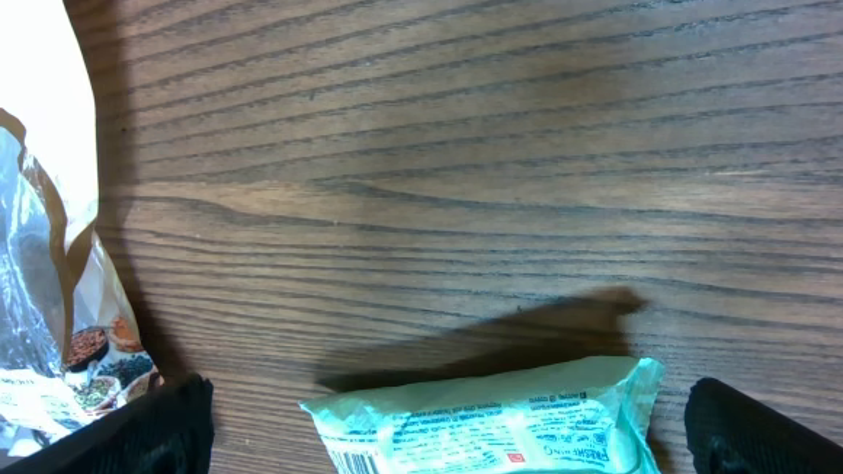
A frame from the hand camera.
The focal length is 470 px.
| gripper advance to level with the green packet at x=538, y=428 (inches) | 1.2 |
| sideways offset of the green packet from fingertips (inches) | 0.9 right |
| the barcode distance along gripper axis (inches) | 1.6 |
| TCP lateral offset to the barcode (inches) | 1.4 left |
